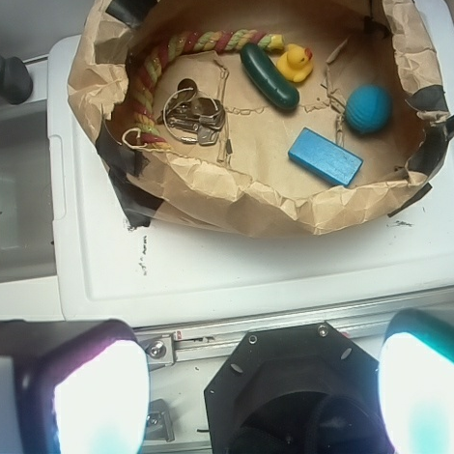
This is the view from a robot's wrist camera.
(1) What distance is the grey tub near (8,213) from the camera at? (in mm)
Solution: Close to 292 millimeters.
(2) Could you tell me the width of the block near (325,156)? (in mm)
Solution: Looks like 32 millimeters.
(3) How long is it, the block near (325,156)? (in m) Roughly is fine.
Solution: Best guess, 0.06 meters.
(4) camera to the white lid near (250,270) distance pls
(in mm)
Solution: Looks like 283 millimeters.
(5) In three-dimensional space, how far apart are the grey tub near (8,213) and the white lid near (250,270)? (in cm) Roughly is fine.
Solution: roughly 24 centimeters
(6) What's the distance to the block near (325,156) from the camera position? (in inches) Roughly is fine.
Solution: The depth is 11 inches.
